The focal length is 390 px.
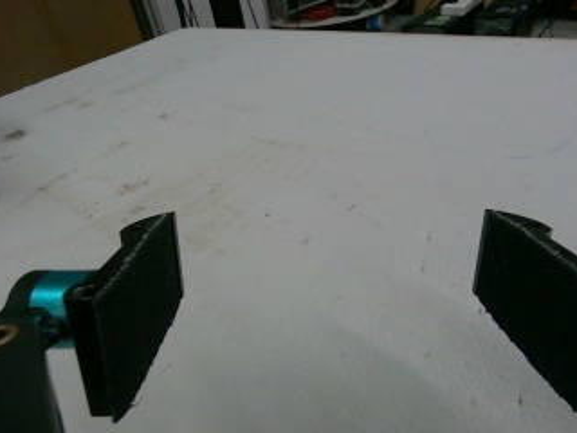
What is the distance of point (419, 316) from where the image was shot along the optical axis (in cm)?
14.6

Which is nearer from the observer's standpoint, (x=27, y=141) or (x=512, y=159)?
(x=512, y=159)

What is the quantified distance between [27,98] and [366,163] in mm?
451

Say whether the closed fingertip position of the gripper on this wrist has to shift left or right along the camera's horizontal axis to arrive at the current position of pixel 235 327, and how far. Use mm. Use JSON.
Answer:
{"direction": "left", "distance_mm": 29}

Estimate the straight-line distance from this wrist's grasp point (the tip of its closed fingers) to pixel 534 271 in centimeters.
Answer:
5.4

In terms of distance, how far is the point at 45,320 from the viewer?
0.229 feet

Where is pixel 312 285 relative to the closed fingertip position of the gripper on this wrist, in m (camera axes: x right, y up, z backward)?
(0.002, -0.023, -0.054)

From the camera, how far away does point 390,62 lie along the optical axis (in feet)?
1.183

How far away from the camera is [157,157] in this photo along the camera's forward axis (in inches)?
11.21

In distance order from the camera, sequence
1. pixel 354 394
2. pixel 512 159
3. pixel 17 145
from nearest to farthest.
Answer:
pixel 354 394
pixel 512 159
pixel 17 145

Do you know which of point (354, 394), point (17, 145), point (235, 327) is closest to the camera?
point (354, 394)

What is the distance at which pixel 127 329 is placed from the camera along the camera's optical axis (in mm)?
75

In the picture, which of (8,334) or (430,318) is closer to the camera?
(8,334)

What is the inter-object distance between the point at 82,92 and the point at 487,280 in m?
0.486

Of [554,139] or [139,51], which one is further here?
[139,51]

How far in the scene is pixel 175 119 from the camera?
1.098 feet

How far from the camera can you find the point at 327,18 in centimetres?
267.9

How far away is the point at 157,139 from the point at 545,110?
0.273 metres

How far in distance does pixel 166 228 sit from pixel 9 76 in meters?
1.954

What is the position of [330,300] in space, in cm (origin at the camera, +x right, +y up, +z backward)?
(1.7, -3.4, -15.9)

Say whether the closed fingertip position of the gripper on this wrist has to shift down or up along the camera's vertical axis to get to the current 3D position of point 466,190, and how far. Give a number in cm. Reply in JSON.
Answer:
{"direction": "up", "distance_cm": 2.0}

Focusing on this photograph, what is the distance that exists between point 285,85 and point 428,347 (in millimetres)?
279

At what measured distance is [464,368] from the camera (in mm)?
128

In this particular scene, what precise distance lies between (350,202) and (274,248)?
48 mm

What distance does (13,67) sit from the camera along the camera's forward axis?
1.591 meters

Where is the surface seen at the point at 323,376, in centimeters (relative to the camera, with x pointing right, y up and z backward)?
(1.2, -5.5, -13.4)

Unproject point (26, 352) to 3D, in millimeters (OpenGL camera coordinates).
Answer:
(-38, -20, -56)
